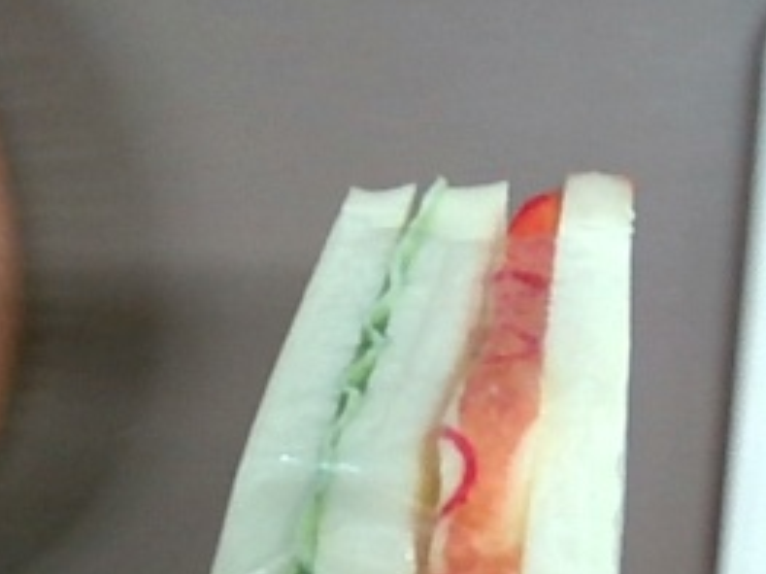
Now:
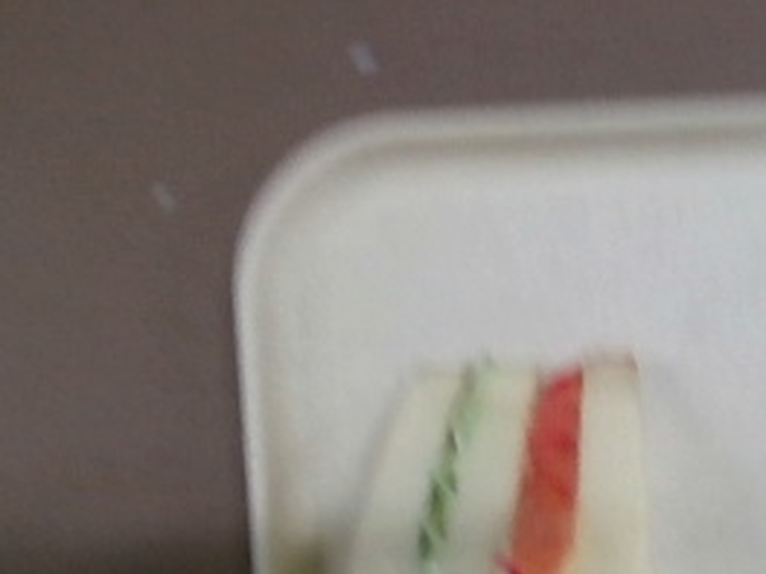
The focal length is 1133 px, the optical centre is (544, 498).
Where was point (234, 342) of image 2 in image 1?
[750, 87]
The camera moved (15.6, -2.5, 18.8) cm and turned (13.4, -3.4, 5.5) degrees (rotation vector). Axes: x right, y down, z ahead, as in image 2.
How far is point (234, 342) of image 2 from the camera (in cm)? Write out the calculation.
In image 1: (750, 87)
Lens distortion: small
With the camera's turn undone = (750, 87) rotated by (-13.4, 3.4, -5.5) degrees = (780, 345)
Parallax in x = 780 − 234 = 546 px
Pixels from centre = 780 − 544 = 236 px
Depth = (focal length × move right − pixels from centre × move ahead) / parallax = (1133 × 15.6 − 236 × 18.8) / 546 = (17674.8 − 4436.8) / 546 = 13238 / 546 = 24.2 cm
